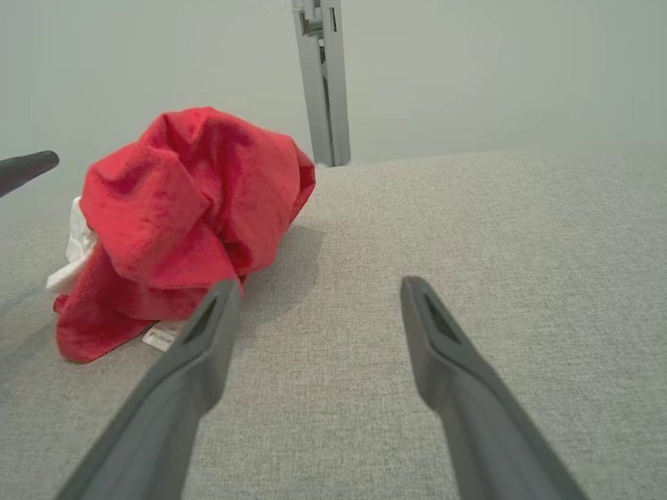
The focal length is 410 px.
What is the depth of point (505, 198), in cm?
33.9
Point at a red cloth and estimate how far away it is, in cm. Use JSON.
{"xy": [197, 194], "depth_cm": 19.3}
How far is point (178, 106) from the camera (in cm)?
76.7
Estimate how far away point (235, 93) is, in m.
0.742
